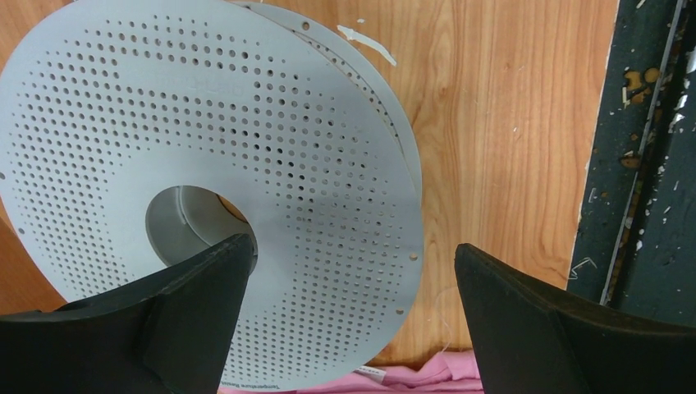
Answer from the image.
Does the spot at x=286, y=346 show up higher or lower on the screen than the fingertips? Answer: Lower
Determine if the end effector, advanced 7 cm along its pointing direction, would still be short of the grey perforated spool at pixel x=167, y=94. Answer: Nope
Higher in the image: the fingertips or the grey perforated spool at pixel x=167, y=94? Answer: The grey perforated spool at pixel x=167, y=94
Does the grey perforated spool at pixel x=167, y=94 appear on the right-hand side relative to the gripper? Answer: Nope
